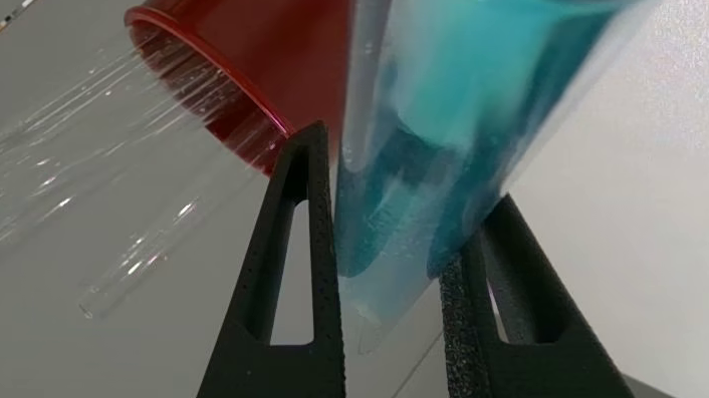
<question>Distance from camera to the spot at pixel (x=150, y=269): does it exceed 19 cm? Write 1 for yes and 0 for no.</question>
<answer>1</answer>
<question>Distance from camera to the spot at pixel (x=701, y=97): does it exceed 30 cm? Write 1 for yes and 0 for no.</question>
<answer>0</answer>
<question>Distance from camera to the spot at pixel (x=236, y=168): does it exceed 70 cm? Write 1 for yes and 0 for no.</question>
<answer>0</answer>
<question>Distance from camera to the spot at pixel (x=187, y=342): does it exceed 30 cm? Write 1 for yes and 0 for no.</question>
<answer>1</answer>
